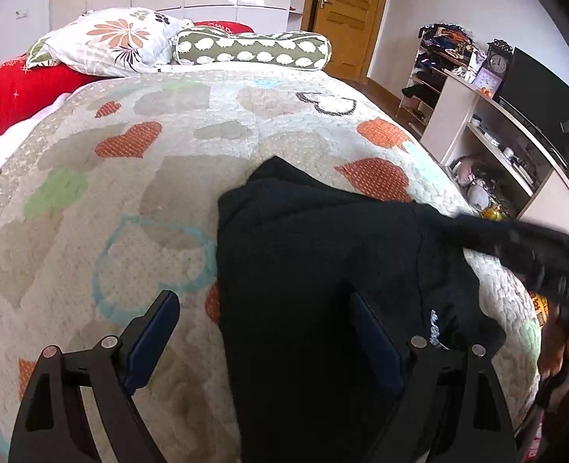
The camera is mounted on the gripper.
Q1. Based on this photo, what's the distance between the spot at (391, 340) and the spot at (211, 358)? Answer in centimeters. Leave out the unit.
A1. 9.8

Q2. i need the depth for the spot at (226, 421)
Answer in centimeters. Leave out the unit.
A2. 9.8

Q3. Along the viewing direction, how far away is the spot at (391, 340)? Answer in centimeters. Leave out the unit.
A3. 7.4

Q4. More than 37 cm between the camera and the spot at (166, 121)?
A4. Nope.

